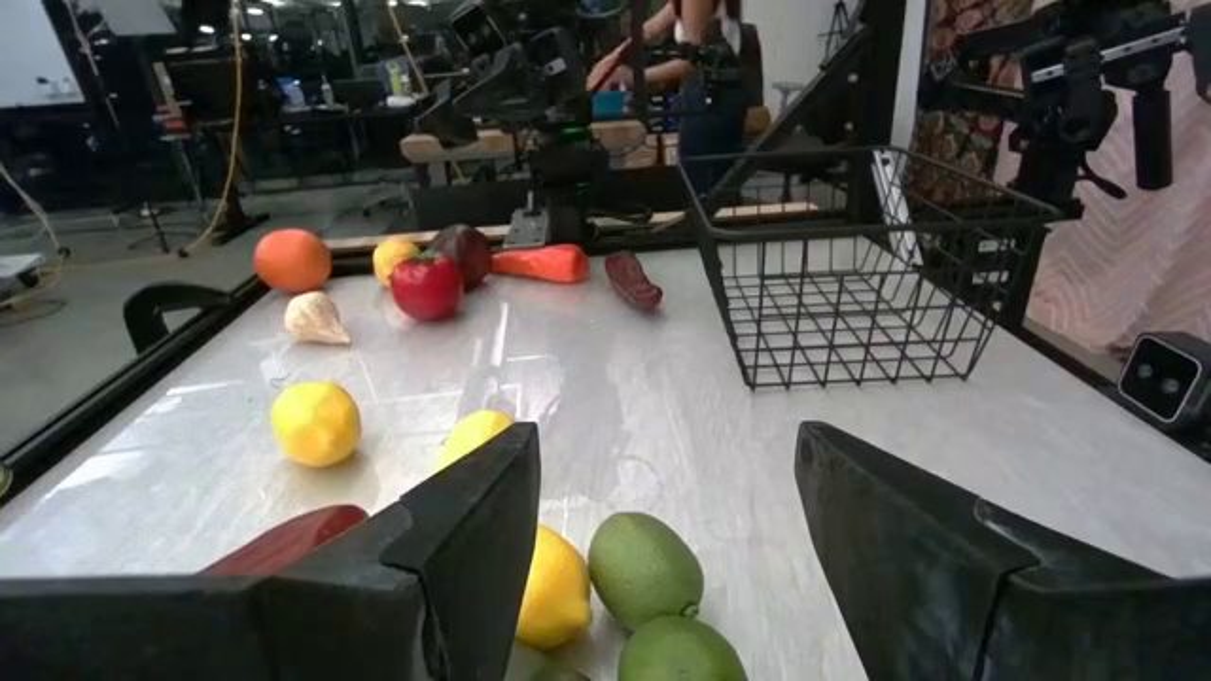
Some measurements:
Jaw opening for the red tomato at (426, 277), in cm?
Around 6.5cm
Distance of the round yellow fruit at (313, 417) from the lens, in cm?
Around 37.1cm
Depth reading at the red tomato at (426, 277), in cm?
Around 57.5cm
